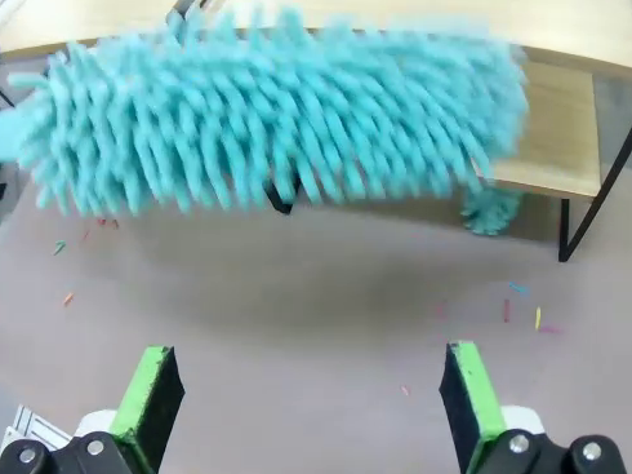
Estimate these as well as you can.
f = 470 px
### Checking: how far is pixel x=523, y=257 from my camera right now?
[A] 12.3 cm
[B] 34.3 cm
[C] 57.3 cm
[D] 20.5 cm
C

### Pixel x=373, y=141 and pixel x=618, y=295: which is further from the camera?
[A] pixel x=373, y=141
[B] pixel x=618, y=295
B

### Are the camera and pixel x=17, y=404 separated by more than 400 cm?
[A] No
[B] Yes
A

### Of pixel x=458, y=277 and pixel x=493, y=435, which one is farther from the camera?
[A] pixel x=458, y=277
[B] pixel x=493, y=435
A

### Find the distance between pixel x=618, y=295 and pixel x=523, y=257.
[A] 7.6 cm
[B] 51.1 cm
[C] 14.4 cm
[D] 27.1 cm
C

### Please report the distance between the lens and pixel x=5, y=413.
[A] 332.5 cm
[B] 159.8 cm
B

